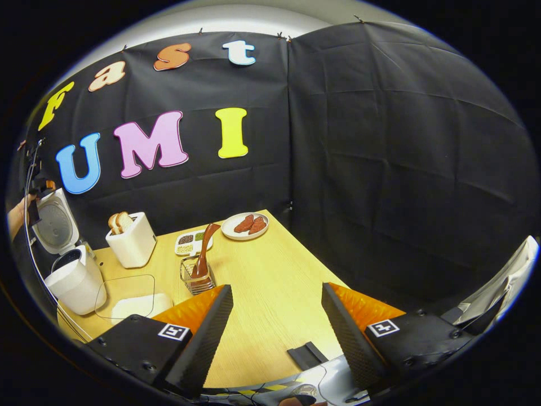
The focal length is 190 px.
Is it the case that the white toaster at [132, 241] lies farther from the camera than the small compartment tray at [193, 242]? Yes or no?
No
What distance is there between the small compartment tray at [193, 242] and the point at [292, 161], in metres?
0.753 m or so.
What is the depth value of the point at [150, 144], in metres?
Maybe 0.680 m.
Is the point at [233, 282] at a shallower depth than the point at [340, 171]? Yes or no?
Yes
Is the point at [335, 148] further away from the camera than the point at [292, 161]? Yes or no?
No
